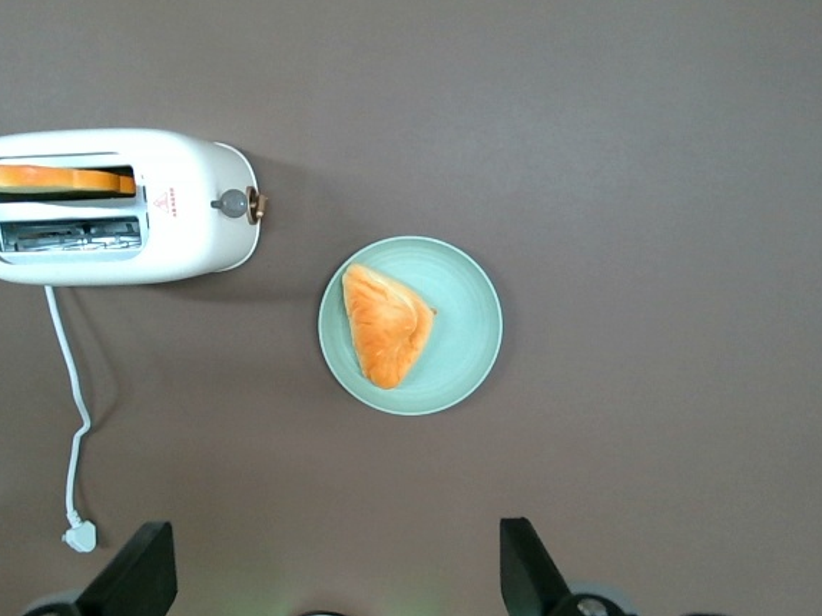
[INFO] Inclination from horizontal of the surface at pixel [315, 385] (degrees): 0
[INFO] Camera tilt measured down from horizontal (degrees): 81
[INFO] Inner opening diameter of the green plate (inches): 7.2
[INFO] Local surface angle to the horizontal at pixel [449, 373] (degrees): 8
